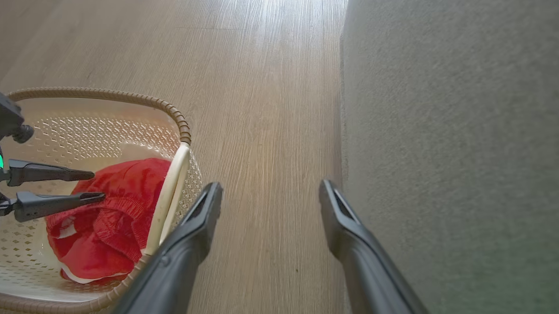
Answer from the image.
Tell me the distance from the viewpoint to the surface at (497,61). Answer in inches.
~4.0 inches
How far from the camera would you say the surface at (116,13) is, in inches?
~23.1 inches
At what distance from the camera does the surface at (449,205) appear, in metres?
~0.112 metres
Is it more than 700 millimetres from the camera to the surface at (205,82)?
no
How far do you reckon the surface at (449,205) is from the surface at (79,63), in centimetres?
~70.2 centimetres
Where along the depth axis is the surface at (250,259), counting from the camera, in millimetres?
~341 millimetres
